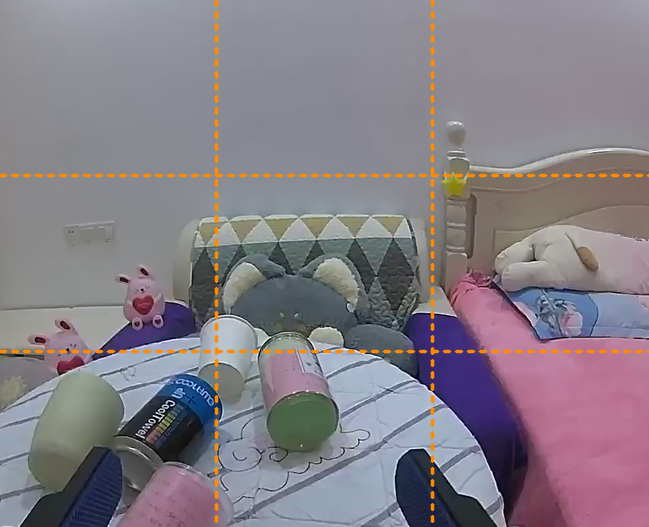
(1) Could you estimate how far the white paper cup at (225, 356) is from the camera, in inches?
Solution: Roughly 17.2 inches from the viewpoint.
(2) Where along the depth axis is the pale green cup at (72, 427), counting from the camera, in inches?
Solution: It's roughly 11.2 inches from the lens.
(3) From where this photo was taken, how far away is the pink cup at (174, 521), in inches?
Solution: Estimated at 8.3 inches.
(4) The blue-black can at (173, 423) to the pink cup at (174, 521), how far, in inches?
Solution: Just about 4.2 inches.
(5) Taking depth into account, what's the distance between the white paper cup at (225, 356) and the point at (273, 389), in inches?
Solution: Around 3.9 inches.
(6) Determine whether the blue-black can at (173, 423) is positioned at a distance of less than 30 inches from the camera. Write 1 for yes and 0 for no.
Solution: 1
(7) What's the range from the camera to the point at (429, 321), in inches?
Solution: The depth is 40.4 inches.
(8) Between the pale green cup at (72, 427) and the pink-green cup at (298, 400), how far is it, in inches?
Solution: 7.9 inches or so.
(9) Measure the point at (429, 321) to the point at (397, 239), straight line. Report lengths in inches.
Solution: The distance is about 10.5 inches.
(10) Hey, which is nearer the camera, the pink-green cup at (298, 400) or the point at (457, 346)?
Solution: The pink-green cup at (298, 400).
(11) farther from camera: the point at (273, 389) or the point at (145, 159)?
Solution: I'd go with the point at (145, 159).
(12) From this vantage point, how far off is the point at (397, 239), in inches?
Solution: I'd say 46.6 inches.
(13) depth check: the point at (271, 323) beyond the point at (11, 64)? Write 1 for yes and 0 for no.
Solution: 0
